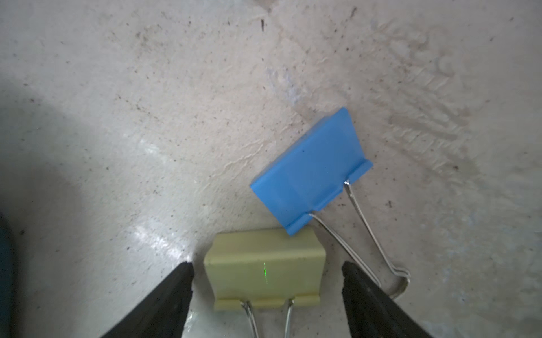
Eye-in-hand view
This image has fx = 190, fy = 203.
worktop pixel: (147, 117)
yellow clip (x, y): (249, 254)
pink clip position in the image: Can't see any pink clip
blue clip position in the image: (311, 172)
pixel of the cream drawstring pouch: Not in frame
